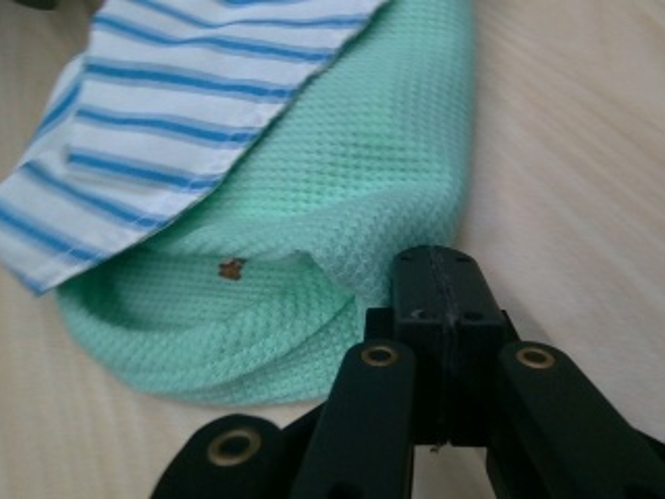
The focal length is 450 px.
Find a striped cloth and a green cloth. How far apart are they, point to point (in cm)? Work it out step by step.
Striped cloth: at (192, 69), depth ≈ 11.3 cm
Green cloth: at (341, 192), depth ≈ 10.0 cm
Offset in the image plane ≈ 5.1 cm
Depth offset = 11.3 − 10.0 = 1.3 cm
Distance = √(offset in the image plane² + depth offset²) = √(5.1² + 1.3²) = 5.3 cm
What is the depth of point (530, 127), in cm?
13.6
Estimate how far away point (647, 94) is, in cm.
13.5
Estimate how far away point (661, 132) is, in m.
0.13
